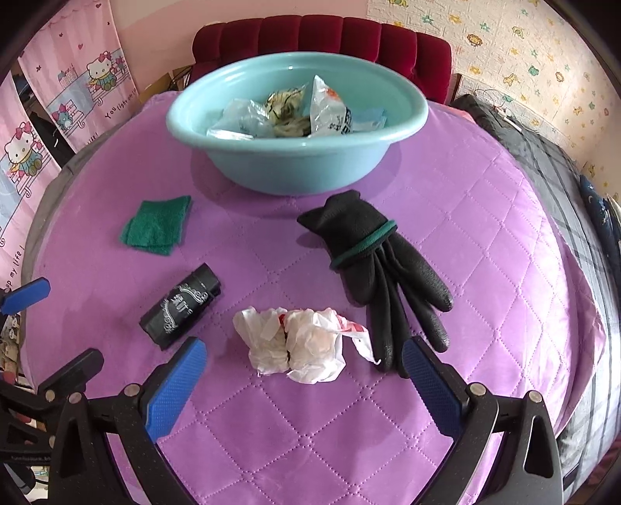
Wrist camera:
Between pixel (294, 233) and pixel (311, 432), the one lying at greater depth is pixel (294, 233).
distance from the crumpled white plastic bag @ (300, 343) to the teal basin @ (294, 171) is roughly 12.9 centimetres
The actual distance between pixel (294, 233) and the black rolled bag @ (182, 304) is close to 11.8 centimetres.
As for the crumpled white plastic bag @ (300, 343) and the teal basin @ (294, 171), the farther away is the teal basin.
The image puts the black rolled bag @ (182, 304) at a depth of 16.7 centimetres.
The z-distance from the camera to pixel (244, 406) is 15.7 centimetres.
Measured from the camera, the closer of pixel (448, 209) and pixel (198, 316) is pixel (198, 316).
